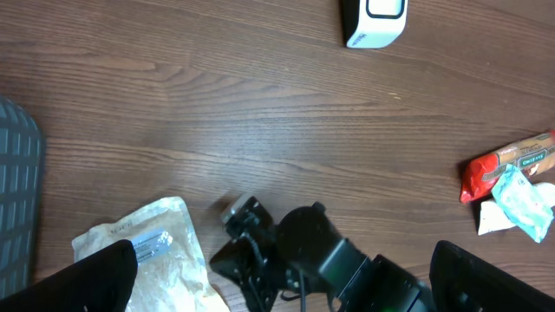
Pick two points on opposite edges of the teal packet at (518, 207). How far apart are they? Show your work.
Physical span ≈ 7.2 cm
Opposite edges: (507, 217), (537, 192)
Span in the image = √((537 − 507)² + (217 − 192)²) = 39 px
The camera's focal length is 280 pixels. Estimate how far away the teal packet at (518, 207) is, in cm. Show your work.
Distance = focal length × physical span / span in the image = 280 × 7.2 / 39 = 51.7 cm
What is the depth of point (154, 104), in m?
0.405
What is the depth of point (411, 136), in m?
0.530
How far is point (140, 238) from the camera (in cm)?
36.2
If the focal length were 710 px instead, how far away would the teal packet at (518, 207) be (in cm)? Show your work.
Distance = focal length × physical span / span in the image = 710 × 7.2 / 39 = 131.1 cm
